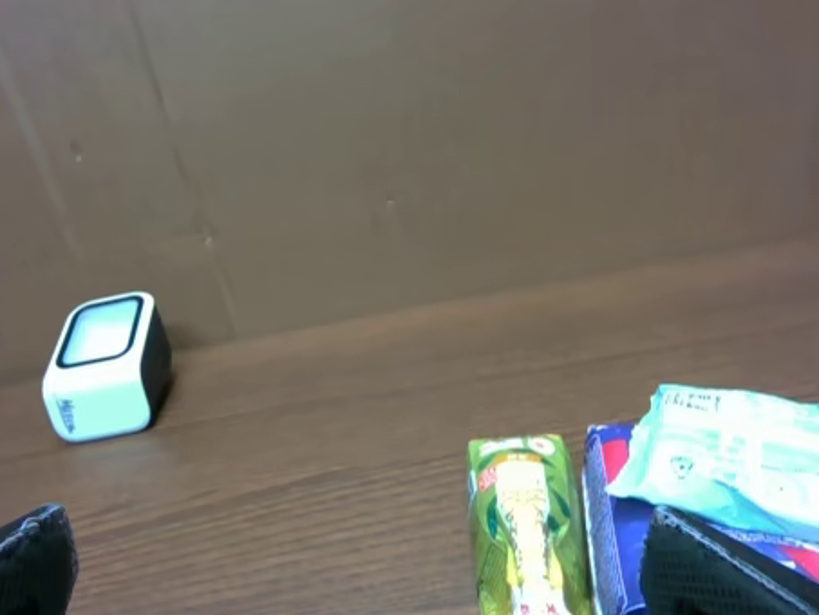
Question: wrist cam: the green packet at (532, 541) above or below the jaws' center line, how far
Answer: Moving 128 mm down aligns it.

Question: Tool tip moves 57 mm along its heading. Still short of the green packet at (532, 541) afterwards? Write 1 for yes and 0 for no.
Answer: 1

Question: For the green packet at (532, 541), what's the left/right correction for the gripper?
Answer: It comes to 80 mm to the right.

